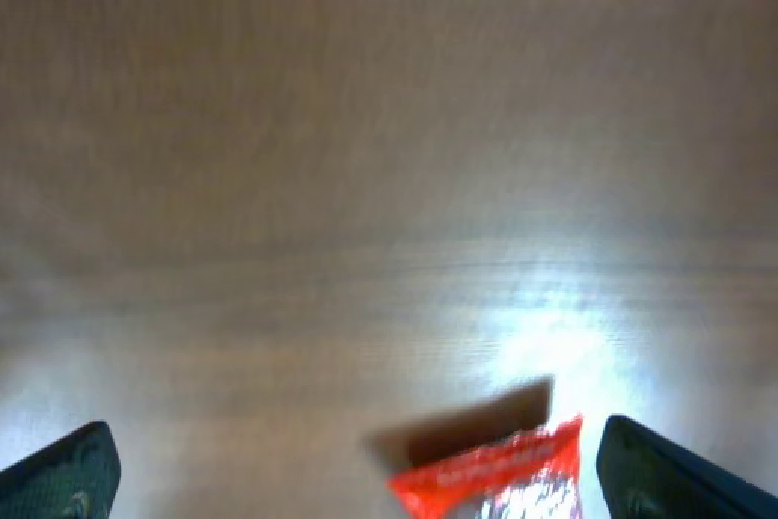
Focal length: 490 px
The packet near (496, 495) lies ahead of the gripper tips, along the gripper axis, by 114 mm.
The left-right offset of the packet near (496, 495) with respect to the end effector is 74 mm right.
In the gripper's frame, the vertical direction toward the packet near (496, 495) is down.
